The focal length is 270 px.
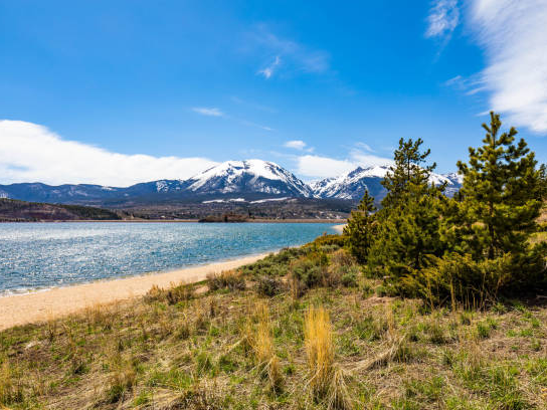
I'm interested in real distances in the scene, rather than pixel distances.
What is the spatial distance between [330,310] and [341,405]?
4.52 m

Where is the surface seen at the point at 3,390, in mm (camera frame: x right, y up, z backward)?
(-5034, -3470, -4942)

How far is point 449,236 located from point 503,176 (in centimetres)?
222

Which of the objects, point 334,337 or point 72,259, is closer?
point 334,337

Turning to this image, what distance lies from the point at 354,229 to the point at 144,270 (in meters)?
21.6

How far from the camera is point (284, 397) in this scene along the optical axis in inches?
161

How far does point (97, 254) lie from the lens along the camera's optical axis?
38.7 metres

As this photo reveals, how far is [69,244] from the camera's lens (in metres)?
51.8

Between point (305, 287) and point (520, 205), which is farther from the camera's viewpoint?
point (305, 287)

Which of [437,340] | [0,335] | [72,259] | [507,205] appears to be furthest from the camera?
[72,259]

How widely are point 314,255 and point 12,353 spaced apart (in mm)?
14668

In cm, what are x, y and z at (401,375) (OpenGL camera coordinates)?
(204, -272, -424)

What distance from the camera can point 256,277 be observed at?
623 inches

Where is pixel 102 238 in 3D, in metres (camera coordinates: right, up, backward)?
(-42.13, -8.40, -65.28)

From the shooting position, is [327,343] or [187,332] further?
[187,332]

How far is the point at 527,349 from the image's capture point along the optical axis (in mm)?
4491

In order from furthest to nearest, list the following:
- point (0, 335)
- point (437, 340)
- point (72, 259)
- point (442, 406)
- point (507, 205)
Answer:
point (72, 259) → point (0, 335) → point (507, 205) → point (437, 340) → point (442, 406)

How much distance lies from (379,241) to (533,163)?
581cm

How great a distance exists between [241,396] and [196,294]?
9796mm

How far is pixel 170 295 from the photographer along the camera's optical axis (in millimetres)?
13154

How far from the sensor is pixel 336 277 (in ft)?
40.3

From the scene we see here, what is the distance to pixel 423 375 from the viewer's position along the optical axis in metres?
4.20

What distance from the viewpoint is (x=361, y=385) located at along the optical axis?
4097 millimetres
